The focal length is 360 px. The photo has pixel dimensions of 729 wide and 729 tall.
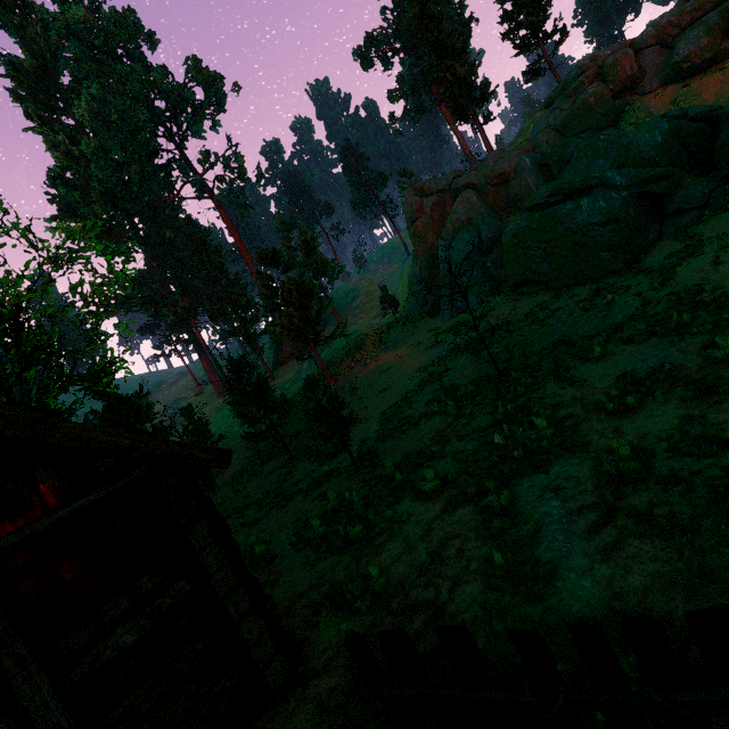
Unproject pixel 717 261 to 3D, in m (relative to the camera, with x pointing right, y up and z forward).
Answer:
(11.09, 3.24, 11.47)

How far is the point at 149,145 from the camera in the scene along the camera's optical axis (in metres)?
50.2

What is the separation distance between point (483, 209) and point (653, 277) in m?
16.9

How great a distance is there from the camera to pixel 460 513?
7.25 meters

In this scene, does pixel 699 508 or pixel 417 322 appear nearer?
pixel 699 508

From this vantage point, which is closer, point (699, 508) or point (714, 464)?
point (699, 508)

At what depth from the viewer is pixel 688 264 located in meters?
12.4

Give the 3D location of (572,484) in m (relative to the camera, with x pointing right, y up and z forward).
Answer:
(3.67, -2.12, 6.44)

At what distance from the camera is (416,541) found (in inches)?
277

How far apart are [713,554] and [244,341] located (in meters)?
49.1

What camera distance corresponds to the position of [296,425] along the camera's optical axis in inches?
1066

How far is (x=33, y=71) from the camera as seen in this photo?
51438 millimetres

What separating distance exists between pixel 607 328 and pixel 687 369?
175 inches

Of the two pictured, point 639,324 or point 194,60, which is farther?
point 194,60

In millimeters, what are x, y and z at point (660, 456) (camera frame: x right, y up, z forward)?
(4929, -1529, 6078)

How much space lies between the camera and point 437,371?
1817 centimetres

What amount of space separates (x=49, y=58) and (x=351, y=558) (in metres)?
77.7

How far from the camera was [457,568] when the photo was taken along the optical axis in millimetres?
5816

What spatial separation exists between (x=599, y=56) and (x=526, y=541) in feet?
112

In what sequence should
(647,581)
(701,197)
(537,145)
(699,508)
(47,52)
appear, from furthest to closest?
(47,52)
(537,145)
(701,197)
(699,508)
(647,581)

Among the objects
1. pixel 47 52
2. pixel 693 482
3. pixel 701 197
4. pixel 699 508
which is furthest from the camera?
pixel 47 52

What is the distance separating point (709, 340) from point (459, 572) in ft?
28.9

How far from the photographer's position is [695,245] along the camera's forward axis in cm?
1411
